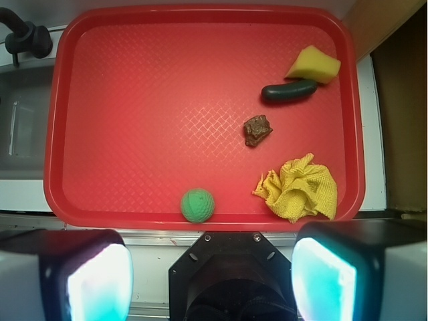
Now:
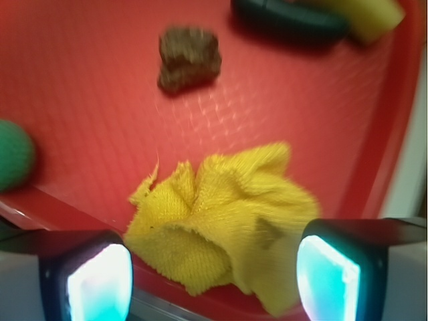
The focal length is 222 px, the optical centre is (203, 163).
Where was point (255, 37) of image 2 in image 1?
[277, 105]
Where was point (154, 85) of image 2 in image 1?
[245, 146]
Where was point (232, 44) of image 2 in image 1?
[268, 113]
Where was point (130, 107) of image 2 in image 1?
[238, 160]
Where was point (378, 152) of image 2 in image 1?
[354, 131]
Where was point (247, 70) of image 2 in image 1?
[280, 121]
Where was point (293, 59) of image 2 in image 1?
[297, 107]
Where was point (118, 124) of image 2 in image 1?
[236, 169]
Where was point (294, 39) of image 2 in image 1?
[295, 99]
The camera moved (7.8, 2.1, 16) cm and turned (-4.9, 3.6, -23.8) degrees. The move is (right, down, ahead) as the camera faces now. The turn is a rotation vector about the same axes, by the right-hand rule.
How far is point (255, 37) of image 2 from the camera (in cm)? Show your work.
Same point in image 1: (277, 105)
Lens distortion: small
Corrected for the turn = (277, 105) rotated by (4.9, -3.6, 23.8) degrees = (284, 119)
Shift in y = 119 − 37 = 82 px
Pixels from centre = 119 − 163 = -44 px
Depth = (focal length × move down − pixels from centre × move ahead) / shift = (222 × 2.1 − (-44) × 16) / 82 = (466.2 − (-704)) / 82 = 1170.2 / 82 = 14.3 cm
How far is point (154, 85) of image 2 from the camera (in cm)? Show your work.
Same point in image 1: (245, 146)
Lens distortion: small
Corrected for the turn = (245, 146) rotated by (4.9, -3.6, 23.8) degrees = (238, 143)
Shift in x = 238 − 154 = 84 px
Pixels from centre = 238 − 203 = 35 px
Depth = (focal length × move right − pixels from centre × move ahead) / shift = (222 × 7.8 − 35 × 16) / 84 = (1731.6 − 560) / 84 = 1171.6 / 84 = 13.9 cm
